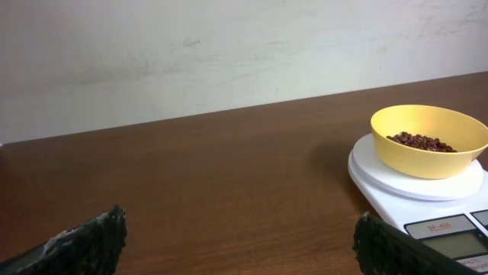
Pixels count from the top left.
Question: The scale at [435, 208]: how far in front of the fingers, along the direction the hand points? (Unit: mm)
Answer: roughly 135 millimeters

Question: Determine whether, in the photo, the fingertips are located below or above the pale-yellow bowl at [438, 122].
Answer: below

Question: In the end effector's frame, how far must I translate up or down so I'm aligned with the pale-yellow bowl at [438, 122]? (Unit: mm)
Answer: 55 millimeters down

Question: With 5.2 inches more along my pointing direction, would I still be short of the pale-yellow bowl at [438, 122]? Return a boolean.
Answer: true

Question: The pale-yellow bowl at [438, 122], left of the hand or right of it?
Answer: right

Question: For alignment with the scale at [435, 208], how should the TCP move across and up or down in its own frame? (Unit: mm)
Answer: 207 millimeters to the right / 114 millimeters down

